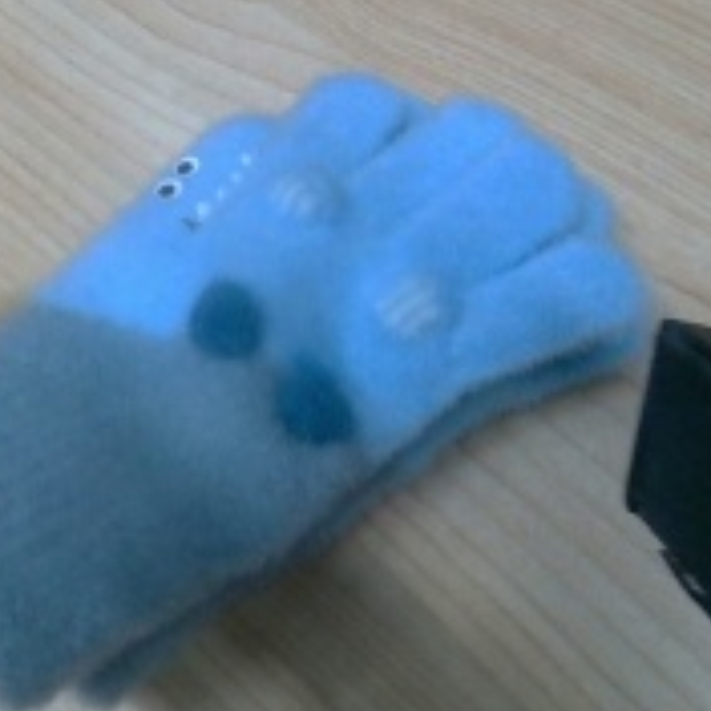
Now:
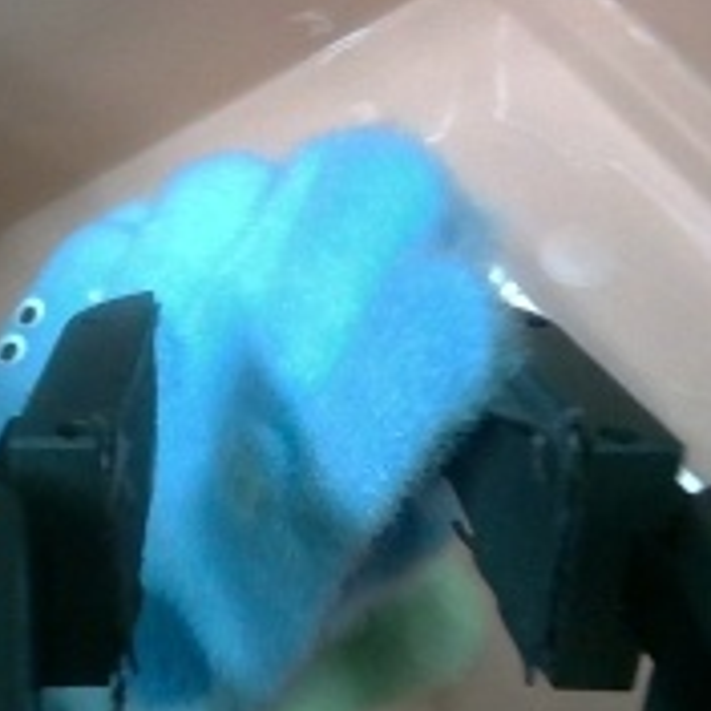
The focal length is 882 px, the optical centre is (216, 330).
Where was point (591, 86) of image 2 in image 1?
out of view
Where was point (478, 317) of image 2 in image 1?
moved
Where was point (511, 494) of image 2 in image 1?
on the gripper
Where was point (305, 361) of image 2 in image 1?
moved
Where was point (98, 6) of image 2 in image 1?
out of view
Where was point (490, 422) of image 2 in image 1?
on the gripper
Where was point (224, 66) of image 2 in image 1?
out of view
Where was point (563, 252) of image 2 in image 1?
out of view
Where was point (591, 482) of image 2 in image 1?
on the gripper
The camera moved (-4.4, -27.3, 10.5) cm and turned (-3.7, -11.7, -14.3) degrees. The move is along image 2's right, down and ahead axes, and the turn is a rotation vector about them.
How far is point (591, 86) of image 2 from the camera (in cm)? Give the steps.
Same point in image 1: out of view, so can't triangulate
Depth by eye ≈ 20.9 cm
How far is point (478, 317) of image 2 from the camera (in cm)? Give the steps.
Same point in image 1: it moved, so can't triangulate
Depth by eye ≈ 8.9 cm
